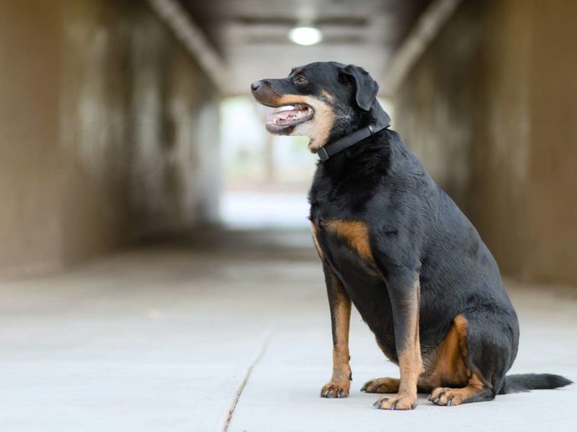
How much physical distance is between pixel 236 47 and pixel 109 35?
8.28m

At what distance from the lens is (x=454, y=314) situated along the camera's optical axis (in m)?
3.83

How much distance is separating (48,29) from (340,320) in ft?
26.3

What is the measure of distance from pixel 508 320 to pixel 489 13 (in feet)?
31.5

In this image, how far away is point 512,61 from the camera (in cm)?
1127

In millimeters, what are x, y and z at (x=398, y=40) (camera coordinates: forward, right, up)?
(20396, 2364, 3792)

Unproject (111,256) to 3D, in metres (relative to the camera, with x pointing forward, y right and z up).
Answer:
(13.38, -2.52, -0.57)

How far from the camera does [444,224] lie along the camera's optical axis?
3.90 meters

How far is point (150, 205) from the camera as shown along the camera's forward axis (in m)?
17.6

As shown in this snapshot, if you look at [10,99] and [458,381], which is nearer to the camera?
[458,381]

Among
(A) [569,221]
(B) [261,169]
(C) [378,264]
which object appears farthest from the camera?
(B) [261,169]

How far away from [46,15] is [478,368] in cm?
849

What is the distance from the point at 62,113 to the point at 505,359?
8643 mm

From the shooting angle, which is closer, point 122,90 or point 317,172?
point 317,172

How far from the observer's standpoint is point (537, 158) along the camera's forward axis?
406 inches

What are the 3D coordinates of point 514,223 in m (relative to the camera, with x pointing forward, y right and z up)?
(11.09, 2.63, -0.08)

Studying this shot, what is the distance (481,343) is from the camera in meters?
3.76

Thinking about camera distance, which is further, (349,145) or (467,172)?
(467,172)

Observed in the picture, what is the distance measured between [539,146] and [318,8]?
7.52 meters

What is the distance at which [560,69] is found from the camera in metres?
9.78

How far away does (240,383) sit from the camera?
4.45 m

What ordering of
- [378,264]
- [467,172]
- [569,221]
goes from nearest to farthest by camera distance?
[378,264], [569,221], [467,172]

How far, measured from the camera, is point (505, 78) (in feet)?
38.2
